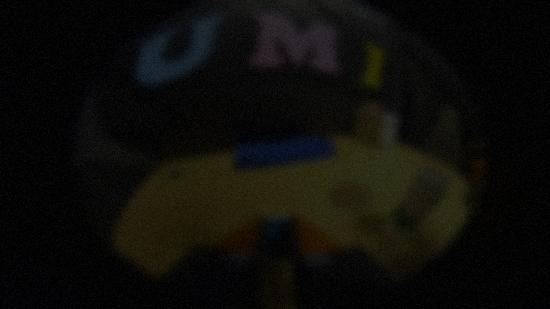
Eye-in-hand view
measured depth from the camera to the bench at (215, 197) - 28 centimeters
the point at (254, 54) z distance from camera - 31 centimeters
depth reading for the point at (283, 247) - 9 centimeters
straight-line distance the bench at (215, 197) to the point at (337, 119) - 57 centimeters
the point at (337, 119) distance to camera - 54 centimeters
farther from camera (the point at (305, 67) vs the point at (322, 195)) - The point at (305, 67)
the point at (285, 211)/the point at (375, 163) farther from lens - The point at (375, 163)
